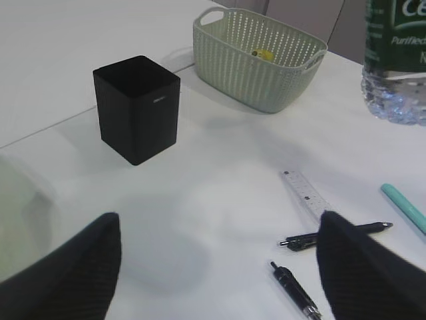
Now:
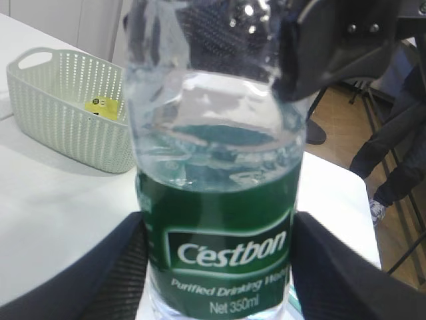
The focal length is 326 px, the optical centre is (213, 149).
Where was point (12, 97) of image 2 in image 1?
[195, 47]
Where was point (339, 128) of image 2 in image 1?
out of view
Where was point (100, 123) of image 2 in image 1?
[260, 66]
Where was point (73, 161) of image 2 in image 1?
[235, 100]
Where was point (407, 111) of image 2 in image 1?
out of view
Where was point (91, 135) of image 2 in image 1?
[252, 76]
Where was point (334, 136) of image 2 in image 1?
out of view
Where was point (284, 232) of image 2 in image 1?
out of view
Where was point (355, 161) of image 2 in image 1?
out of view
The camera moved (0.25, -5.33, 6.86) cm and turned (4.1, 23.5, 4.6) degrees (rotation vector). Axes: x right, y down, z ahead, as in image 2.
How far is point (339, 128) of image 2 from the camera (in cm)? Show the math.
Match in image 1: out of view, so can't triangulate
Estimated depth: about 288.0 cm
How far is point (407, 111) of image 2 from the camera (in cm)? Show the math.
Match in image 1: out of view, so can't triangulate
Estimated depth: about 143.5 cm
